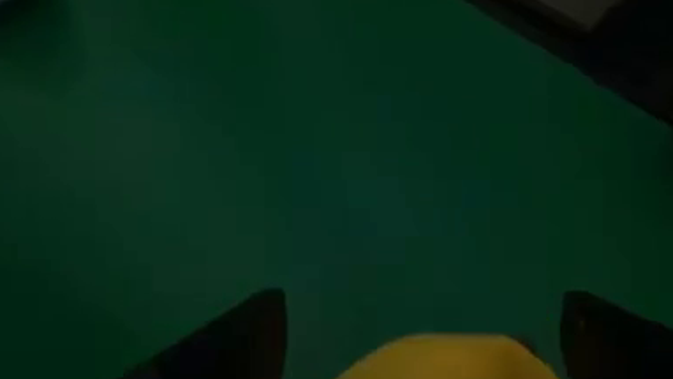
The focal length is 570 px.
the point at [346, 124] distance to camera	201 mm.
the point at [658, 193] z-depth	169 mm.
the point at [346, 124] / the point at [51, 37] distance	136 mm.
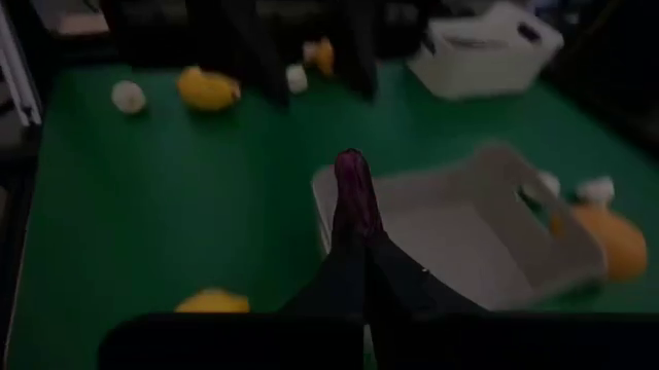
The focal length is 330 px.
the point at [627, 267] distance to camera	281 mm.
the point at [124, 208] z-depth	319 mm.
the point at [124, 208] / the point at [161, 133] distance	109 mm.
